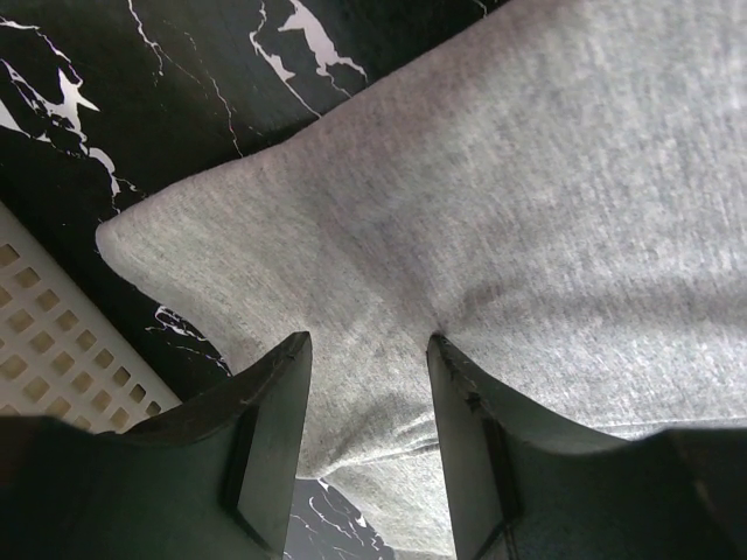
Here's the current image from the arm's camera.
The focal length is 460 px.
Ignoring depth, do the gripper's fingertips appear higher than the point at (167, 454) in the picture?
yes
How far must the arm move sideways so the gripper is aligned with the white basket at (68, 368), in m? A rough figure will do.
0.11 left
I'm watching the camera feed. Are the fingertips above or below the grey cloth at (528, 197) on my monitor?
below
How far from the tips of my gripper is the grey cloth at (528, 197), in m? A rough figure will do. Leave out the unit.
0.07
